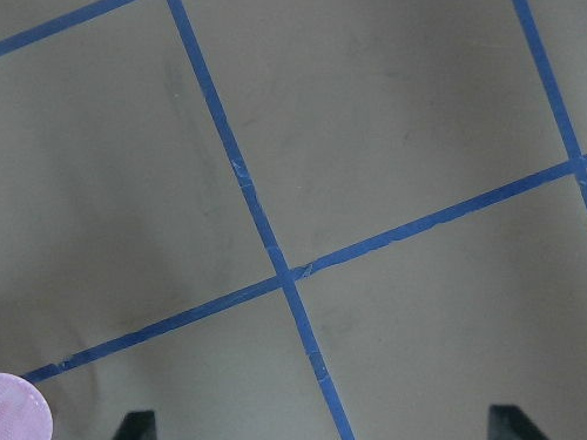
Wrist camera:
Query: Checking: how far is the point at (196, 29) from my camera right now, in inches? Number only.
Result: 15.9
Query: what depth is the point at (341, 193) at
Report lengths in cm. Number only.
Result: 41.5
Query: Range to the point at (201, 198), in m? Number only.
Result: 0.412
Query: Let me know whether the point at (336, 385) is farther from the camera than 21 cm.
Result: yes
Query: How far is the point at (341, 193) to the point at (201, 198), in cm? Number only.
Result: 10.6
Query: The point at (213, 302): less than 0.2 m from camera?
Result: no
